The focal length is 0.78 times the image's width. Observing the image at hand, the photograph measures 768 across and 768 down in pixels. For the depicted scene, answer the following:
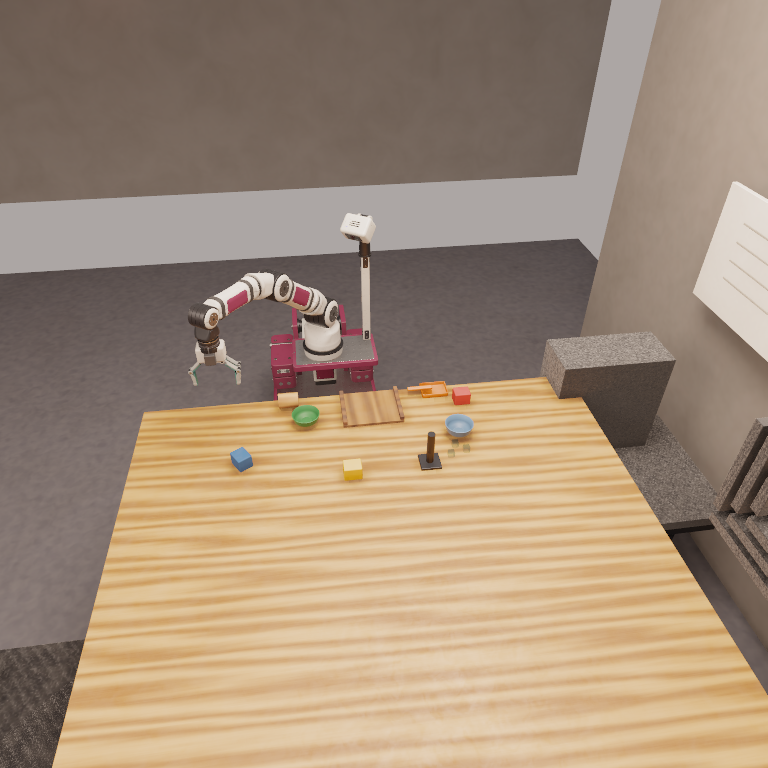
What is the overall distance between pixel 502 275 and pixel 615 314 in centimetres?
154.8

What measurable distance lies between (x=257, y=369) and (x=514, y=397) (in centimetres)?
192.5

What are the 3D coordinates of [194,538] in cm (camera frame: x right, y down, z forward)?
(-55.8, 45.5, 178.2)

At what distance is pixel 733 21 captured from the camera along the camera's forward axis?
7.264ft

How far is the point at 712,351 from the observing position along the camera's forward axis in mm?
2488

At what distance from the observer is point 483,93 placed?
5812 millimetres

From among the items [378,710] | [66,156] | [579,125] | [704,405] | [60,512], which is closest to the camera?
[378,710]

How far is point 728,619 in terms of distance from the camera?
2427 mm

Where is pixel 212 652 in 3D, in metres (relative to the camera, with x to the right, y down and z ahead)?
(-0.428, 0.669, 1.510)

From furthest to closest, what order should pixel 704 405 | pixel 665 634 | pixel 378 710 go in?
pixel 704 405 > pixel 665 634 > pixel 378 710

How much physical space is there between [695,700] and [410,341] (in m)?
2.809

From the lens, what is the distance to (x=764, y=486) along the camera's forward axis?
1411mm

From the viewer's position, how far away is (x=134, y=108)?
5469 millimetres

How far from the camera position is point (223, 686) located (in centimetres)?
144.4

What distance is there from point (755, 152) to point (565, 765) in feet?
6.824

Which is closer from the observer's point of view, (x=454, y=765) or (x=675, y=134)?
(x=454, y=765)

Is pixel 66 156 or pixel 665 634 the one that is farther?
pixel 66 156

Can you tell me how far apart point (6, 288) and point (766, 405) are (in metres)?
4.869

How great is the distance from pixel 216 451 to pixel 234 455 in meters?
0.119

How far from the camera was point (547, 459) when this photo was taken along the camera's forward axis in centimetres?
204.0

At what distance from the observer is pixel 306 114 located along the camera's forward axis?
570.4 centimetres

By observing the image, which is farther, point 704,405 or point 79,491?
point 79,491

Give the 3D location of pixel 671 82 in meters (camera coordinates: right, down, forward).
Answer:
(1.236, -1.296, 2.604)
